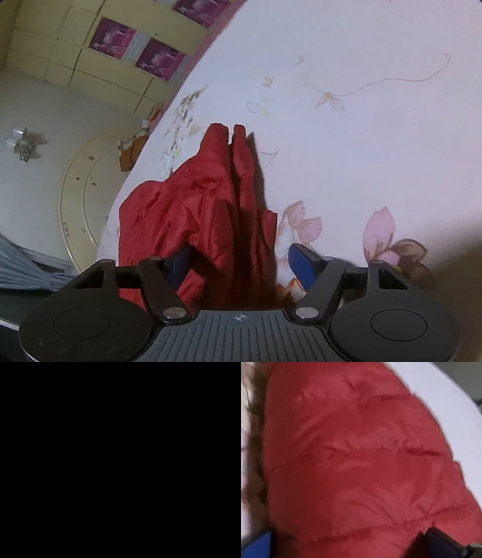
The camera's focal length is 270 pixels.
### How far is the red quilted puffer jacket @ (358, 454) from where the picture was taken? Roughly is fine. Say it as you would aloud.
Fifteen centimetres

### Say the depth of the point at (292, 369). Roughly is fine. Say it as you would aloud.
Seventeen centimetres

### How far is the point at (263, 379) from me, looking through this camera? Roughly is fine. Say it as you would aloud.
Twenty-three centimetres

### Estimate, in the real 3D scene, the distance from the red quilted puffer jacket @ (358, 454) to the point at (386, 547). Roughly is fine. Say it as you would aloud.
Five centimetres

